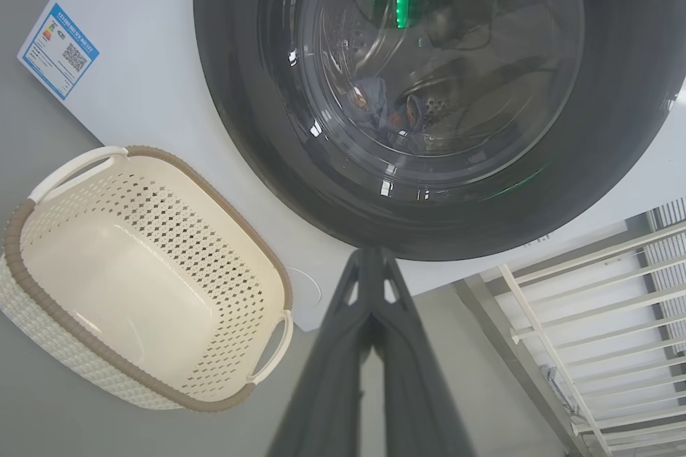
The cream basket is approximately 11.7 inches in width.
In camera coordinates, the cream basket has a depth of 16.8 inches.
